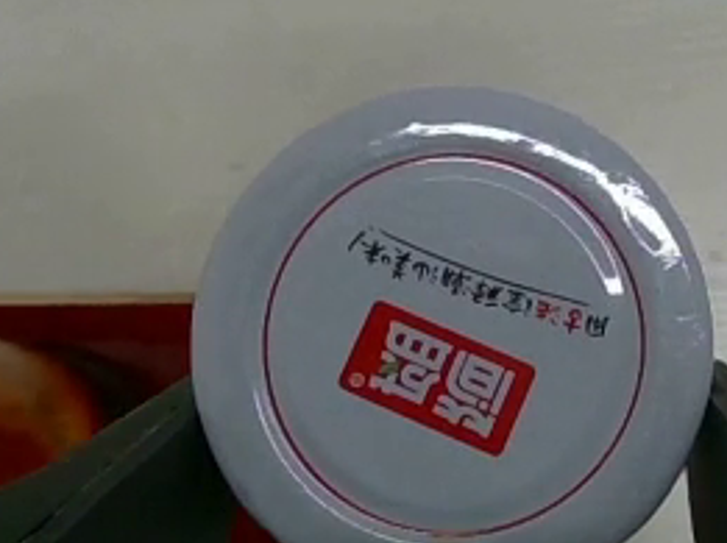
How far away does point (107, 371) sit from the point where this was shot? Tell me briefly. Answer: From where the picture was taken, point (107, 371) is about 29.4 centimeters away.
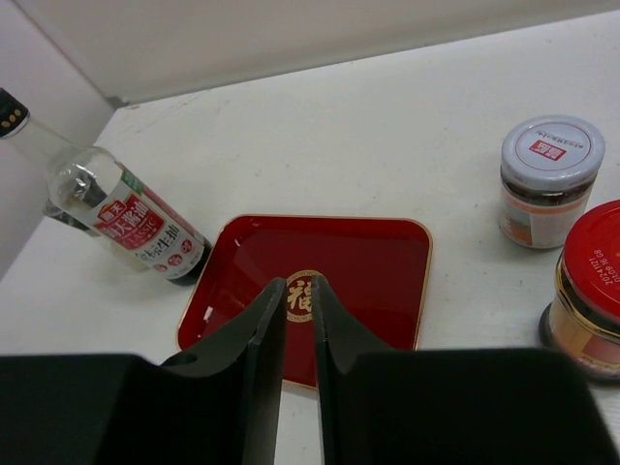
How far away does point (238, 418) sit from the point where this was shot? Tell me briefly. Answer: From where the picture was taken, point (238, 418) is about 5.9 centimeters away.
